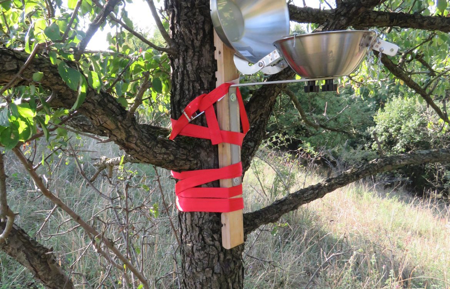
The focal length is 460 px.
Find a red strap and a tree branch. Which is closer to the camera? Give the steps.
Red strap: pixel (204, 177), depth ≈ 93.5 cm
Tree branch: pixel (305, 117), depth ≈ 137.2 cm
Compare the depths: 93.5 < 137.2
Answer: red strap
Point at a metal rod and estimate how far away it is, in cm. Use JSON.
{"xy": [281, 82], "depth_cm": 78.7}
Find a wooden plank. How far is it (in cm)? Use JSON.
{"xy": [228, 148], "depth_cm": 93.9}
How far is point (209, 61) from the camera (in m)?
0.948
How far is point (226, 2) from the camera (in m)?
0.898
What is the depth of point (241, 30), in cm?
93.9
